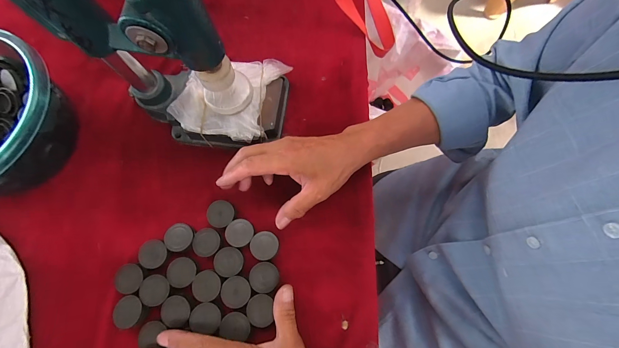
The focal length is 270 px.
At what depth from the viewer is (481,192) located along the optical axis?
14.46 inches

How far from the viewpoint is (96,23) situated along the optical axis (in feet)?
0.804

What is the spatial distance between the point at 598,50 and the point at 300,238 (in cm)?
31.0

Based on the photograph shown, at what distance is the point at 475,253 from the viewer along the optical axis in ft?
1.128

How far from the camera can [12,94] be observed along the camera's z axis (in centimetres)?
32.5

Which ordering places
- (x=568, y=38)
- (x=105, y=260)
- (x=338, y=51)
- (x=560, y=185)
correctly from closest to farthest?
(x=560, y=185)
(x=568, y=38)
(x=105, y=260)
(x=338, y=51)

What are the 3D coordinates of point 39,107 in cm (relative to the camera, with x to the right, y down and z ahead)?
(-31.3, -7.7, 31.5)

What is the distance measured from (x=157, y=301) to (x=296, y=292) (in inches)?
6.13

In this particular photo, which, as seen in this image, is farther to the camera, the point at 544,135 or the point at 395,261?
the point at 395,261

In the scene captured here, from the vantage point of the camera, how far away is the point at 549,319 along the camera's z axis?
0.233m

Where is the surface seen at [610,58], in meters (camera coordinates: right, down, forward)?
(0.223, -0.085, 0.201)

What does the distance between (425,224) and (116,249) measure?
1.449ft

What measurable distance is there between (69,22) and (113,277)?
0.265 meters

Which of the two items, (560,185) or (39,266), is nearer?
(560,185)

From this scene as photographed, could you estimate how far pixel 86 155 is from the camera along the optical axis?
36.5cm

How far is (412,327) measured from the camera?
1.386 feet

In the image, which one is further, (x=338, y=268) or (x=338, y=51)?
(x=338, y=51)

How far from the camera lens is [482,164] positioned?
0.452 meters

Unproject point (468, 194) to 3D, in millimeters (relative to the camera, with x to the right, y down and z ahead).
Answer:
(223, 29, 383)

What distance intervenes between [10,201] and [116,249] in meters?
0.151

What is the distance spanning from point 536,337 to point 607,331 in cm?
6.6

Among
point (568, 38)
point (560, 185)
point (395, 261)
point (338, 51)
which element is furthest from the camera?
point (395, 261)

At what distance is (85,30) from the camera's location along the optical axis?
0.241 meters
